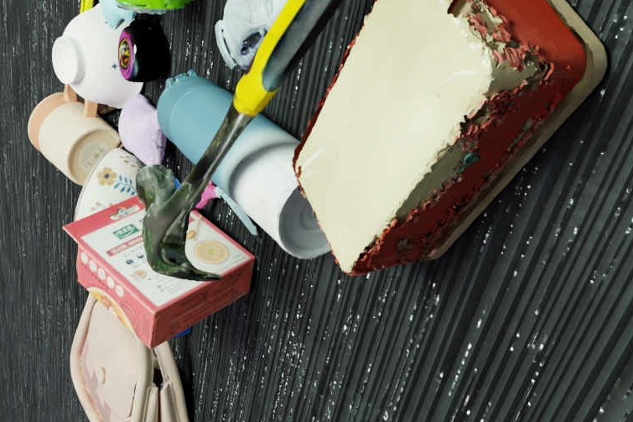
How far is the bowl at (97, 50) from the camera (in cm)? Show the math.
Opposite edges: (68, 23), (140, 92)
Physical size ≈ 10.7 cm
Apparent size = √((140 - 68)² + (92 - 23)²) = 100 px
Focal length ≈ 770 px
Distance from the camera = focal length · physical size / apparent size = 770 · 10.7 / 100 = 82.4 cm
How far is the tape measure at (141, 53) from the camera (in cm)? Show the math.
Opposite edges: (144, 15), (144, 82)
Physical size ≈ 6.7 cm
Apparent size = 82 - 15 = 67 px
Distance from the camera = focal length · physical size / apparent size = 770 · 6.7 / 67 = 77.0 cm
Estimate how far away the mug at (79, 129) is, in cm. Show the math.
Opposite edges: (39, 102), (100, 159)
Physical size ≈ 10.1 cm
Apparent size = √((100 - 39)² + (159 - 102)²) = 83 px
Distance from the camera = focal length · physical size / apparent size = 770 · 10.1 / 83 = 93.7 cm
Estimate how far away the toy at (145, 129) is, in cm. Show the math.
Opposite edges: (134, 94), (159, 164)
Physical size ≈ 7.7 cm
Apparent size = √((159 - 134)² + (164 - 94)²) = 74 px
Distance from the camera = focal length · physical size / apparent size = 770 · 7.7 / 74 = 80.1 cm
